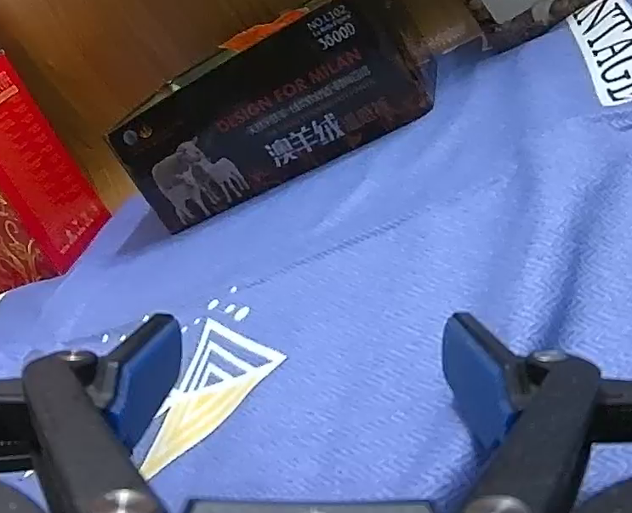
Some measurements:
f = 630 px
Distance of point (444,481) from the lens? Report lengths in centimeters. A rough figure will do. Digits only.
14

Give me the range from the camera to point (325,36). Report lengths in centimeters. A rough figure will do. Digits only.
34

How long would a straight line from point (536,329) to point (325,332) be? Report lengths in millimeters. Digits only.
88

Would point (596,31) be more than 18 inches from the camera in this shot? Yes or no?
no

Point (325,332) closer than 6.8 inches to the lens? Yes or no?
no

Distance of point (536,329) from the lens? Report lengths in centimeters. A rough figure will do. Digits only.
16

